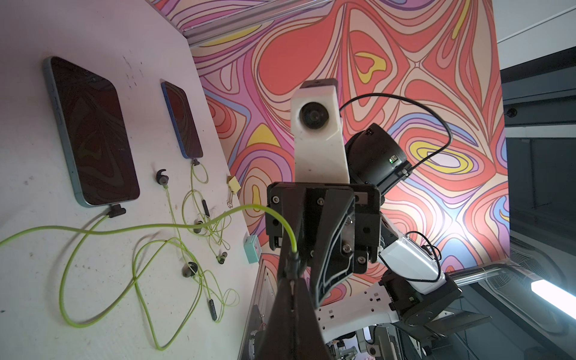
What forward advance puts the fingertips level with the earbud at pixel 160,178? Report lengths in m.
about 0.213 metres

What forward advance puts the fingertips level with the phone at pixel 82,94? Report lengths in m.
about 0.174 metres

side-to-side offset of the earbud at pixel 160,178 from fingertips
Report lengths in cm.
left by 19.6 centimetres

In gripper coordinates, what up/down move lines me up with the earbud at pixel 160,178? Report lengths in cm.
down by 5.3 centimetres

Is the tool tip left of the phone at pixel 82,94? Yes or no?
no

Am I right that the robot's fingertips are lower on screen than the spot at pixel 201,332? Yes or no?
no

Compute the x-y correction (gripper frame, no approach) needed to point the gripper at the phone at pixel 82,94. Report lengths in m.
left by 0.227 metres, up by 0.064 metres

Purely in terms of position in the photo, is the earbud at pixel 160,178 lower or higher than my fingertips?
higher

